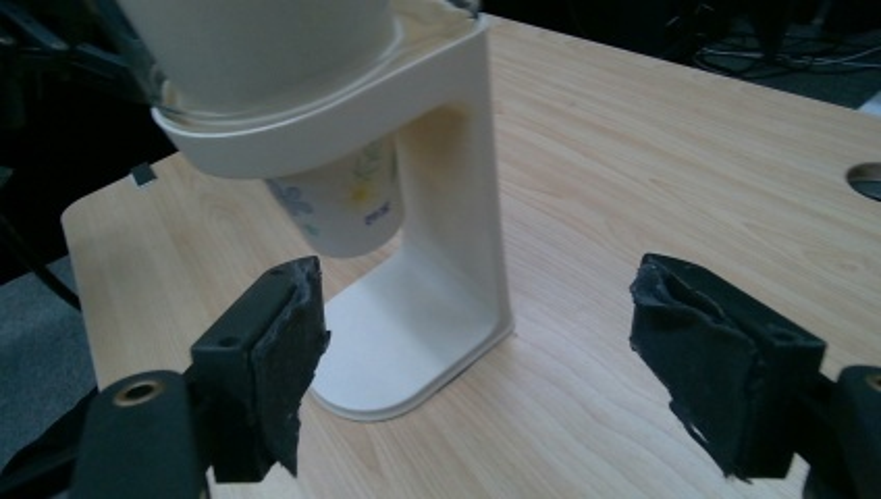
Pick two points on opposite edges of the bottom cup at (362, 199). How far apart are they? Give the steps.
Actual size ≈ 4.8 cm
Opposite edges: (296, 223), (398, 187)
Apparent size = √((398 - 296)² + (223 - 187)²) = 108 px
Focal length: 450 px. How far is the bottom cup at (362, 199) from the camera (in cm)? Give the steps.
Distance = focal length · actual size / apparent size = 450 · 4.8 / 108 = 20.0 cm
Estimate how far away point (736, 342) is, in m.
0.07
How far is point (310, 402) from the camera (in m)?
0.28
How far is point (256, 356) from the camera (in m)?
0.07
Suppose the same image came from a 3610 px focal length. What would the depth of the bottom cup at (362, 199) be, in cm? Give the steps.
Distance = focal length · actual size / apparent size = 3610 · 4.8 / 108 = 160.4 cm
